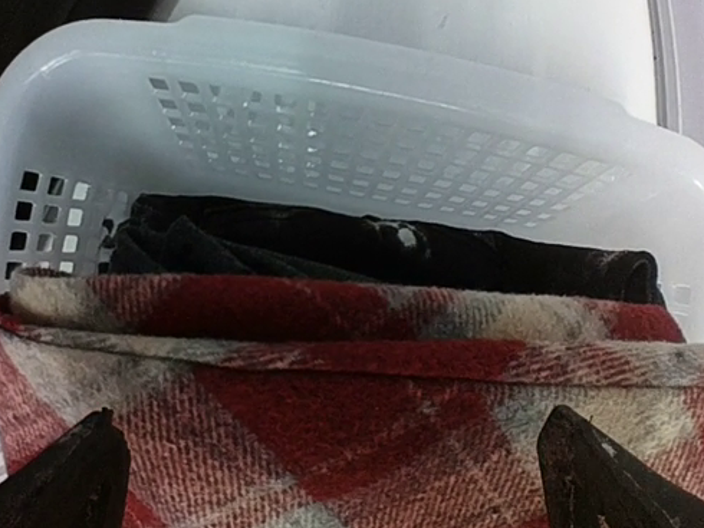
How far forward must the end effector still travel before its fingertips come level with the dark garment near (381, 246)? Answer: Something like 11 centimetres.
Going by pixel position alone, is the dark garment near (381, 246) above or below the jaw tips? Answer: In the photo, the dark garment near (381, 246) is above the jaw tips.
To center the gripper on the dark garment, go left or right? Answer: Hmm, right.
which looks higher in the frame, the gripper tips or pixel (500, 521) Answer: The gripper tips are higher in the frame.
